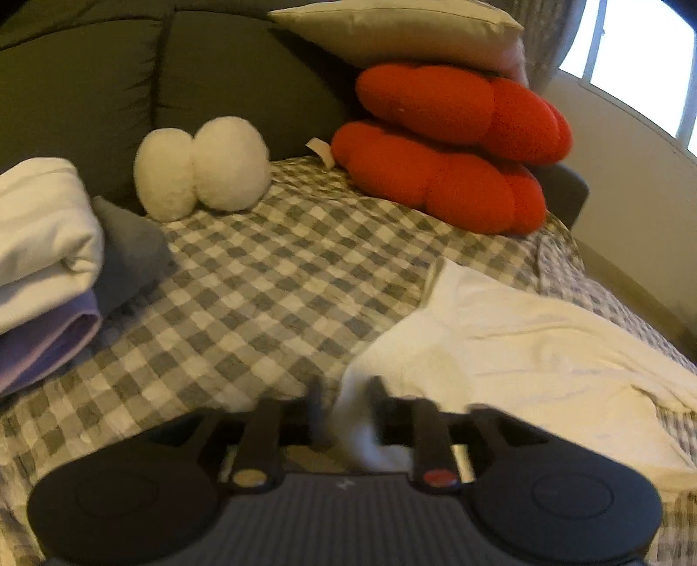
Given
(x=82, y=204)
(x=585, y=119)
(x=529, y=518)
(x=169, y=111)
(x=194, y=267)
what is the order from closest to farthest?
(x=529, y=518) < (x=82, y=204) < (x=194, y=267) < (x=169, y=111) < (x=585, y=119)

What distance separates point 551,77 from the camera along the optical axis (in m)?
1.289

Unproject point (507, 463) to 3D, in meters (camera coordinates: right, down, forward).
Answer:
(0.038, 0.036, 0.062)

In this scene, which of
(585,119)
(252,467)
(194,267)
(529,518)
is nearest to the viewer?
(529,518)

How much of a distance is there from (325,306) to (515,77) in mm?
491

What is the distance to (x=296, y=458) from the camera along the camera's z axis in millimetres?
153

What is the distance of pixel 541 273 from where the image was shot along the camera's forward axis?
1.128 ft

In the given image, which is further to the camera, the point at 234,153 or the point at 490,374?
the point at 234,153

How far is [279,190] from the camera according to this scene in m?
0.364

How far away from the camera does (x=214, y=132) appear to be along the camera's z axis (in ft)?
0.918

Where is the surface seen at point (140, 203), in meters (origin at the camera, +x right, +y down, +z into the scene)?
(-0.239, -0.121, 0.313)

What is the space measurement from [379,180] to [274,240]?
0.564ft

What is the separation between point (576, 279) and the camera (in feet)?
1.302

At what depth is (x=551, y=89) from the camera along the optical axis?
1388 millimetres

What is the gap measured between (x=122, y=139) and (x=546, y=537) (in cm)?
44.2

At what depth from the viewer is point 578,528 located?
37 mm

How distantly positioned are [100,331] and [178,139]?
21.0 cm

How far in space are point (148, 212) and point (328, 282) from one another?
8.88 inches

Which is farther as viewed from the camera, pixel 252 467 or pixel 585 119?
pixel 585 119

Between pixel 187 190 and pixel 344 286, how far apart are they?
0.630 ft

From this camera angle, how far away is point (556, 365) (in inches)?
8.89

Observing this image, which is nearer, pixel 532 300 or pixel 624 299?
pixel 532 300

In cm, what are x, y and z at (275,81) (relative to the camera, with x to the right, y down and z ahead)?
(-11.0, -35.8, 42.0)
